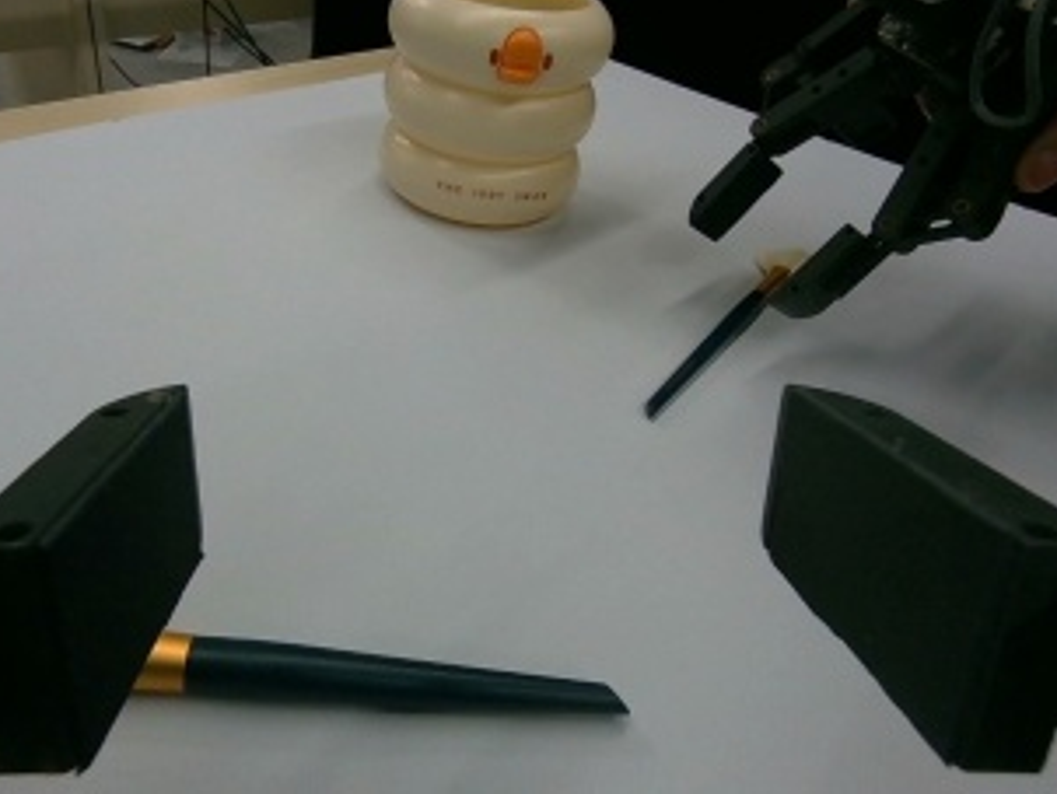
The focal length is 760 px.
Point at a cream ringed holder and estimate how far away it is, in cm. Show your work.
Position in the image: (495, 106)
Edges: (385, 92), (591, 103)
Size in the image = √((591 - 385)² + (103 - 92)²) = 206 px
True size ≈ 9.5 cm
Depth = focal length × true size / size in the image = 760 × 9.5 / 206 = 35.0 cm
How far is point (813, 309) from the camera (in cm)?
29.1
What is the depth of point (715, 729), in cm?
18.5
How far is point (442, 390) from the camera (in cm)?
27.4
